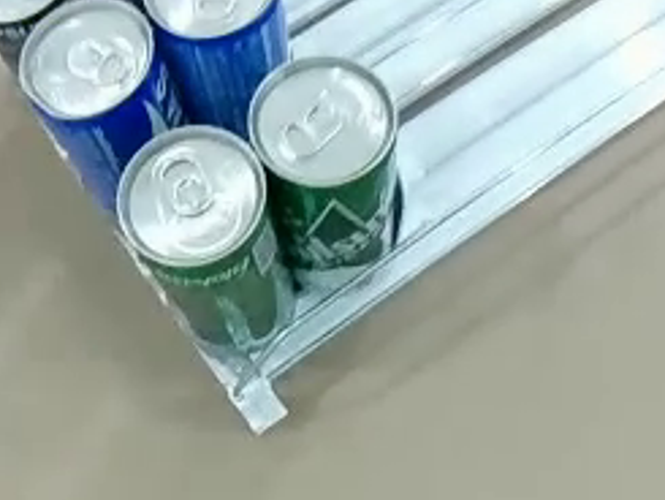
the green Chilsung can at pixel (191, 197) depth (centimeters): 33.0
required jaw opening for the green Chilsung can at pixel (191, 197) (centimeters): 4.6
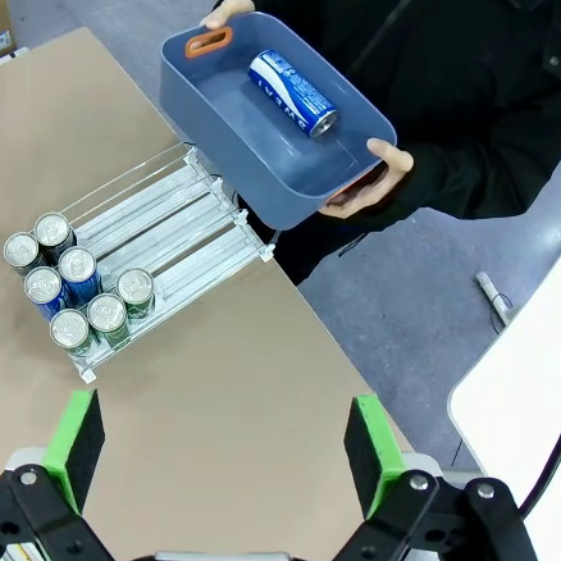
the green can at pixel (135, 283) depth (centimeters): 61.4
required jaw opening for the green can at pixel (135, 283) (centimeters): 4.6
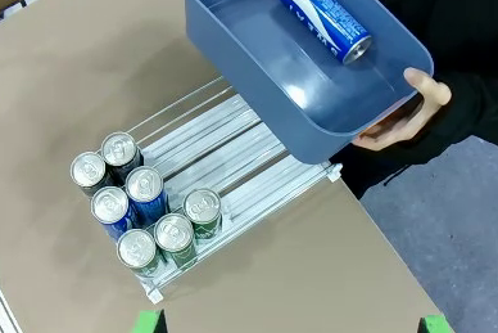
the blue bin at pixel (304, 71) depth (centimeters): 59.1
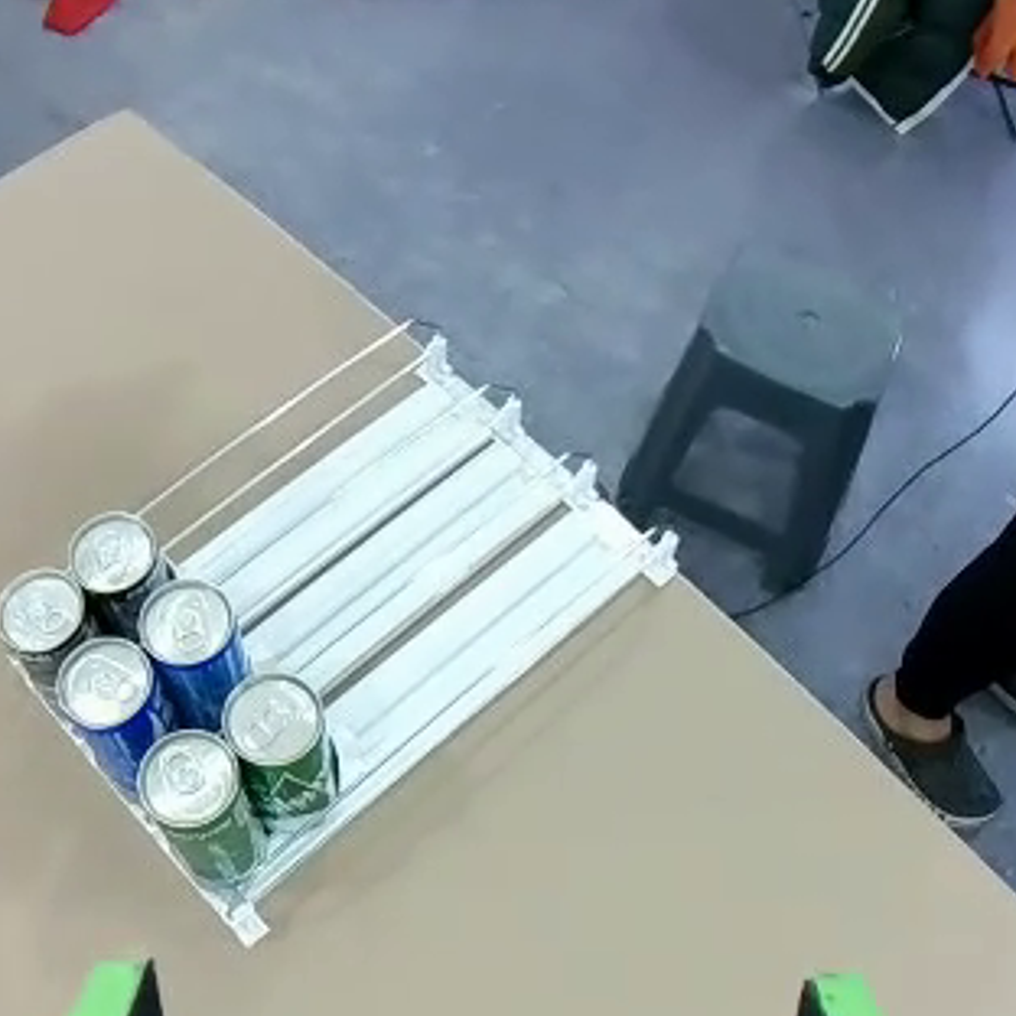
the green can at pixel (275, 724) depth (centimeters): 59.2
